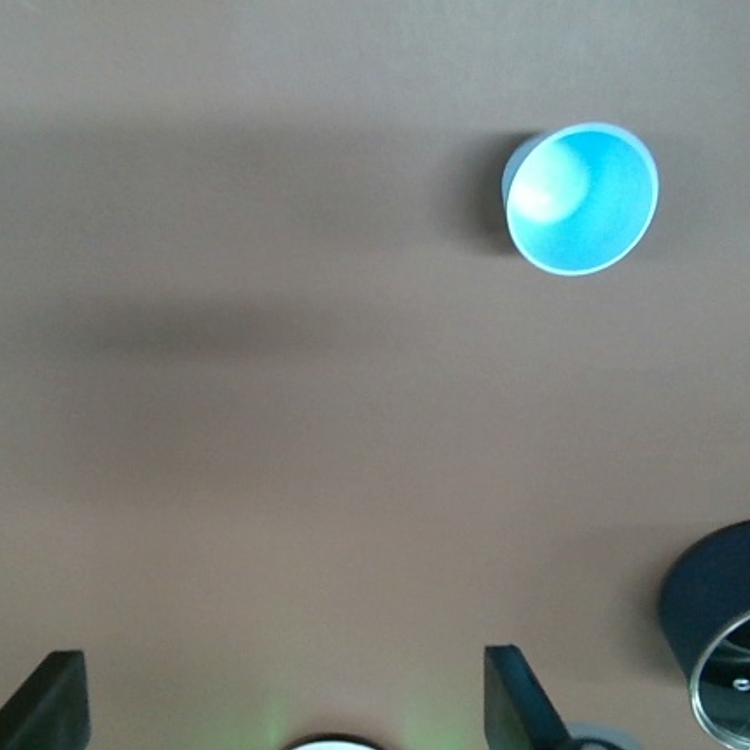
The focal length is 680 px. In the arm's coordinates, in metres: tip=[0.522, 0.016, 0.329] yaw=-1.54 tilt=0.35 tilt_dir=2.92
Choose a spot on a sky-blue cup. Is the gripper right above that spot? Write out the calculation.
Sky-blue cup: pixel (579, 180)
Where the gripper would land: (354, 283)
Gap right in the picture ≈ 0.138 m
Gap up in the picture ≈ 0.070 m
Picture right, in the arm's axes = (cos(yaw), sin(yaw)) = (cos(-1.54), sin(-1.54)) = (0.031, -1.000)
Picture up, in the arm's axes = (-sin(yaw), cos(yaw)) = (1.000, 0.031)
Move = gap right · picture right + gap up · picture up = 0.138 · (0.031, -1.000) + 0.070 · (1.000, 0.031) = (0.074, -0.136) m
New position = tip + move = (0.522, 0.016) + (0.074, -0.136) = (0.596, -0.120) m
Distance to move = √(0.074² + (-0.136)²) = 0.155 m
Lined up (within 0.02 m)? 0.155 ≥ 0.02, so no
